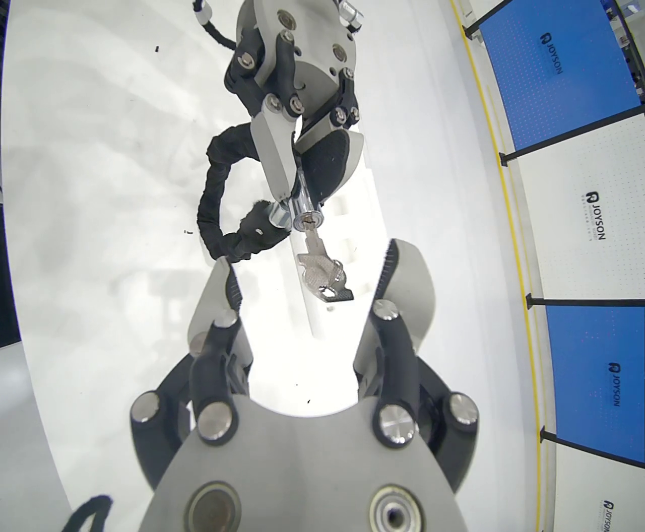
[request] Work out how far pixel <138, 228> is from the camera's viewpoint.
[A] 0.2 meters [B] 0.5 meters [C] 0.3 meters
[reply] C
[request] Looking from the camera, how much further away is pixel <531, 220> than pixel <457, 198>?
[A] 2.1 meters [B] 1.1 meters [C] 0.3 meters [D] 0.6 meters
[reply] D
[request] What depth does the camera see pixel <567, 400> at?
[A] 4.0 meters [B] 13.1 meters [C] 7.2 meters [D] 2.2 meters
[reply] D
[request] Which one is closer up, pixel <242, 70> or pixel <450, 198>?
[A] pixel <242, 70> [B] pixel <450, 198>
[reply] A
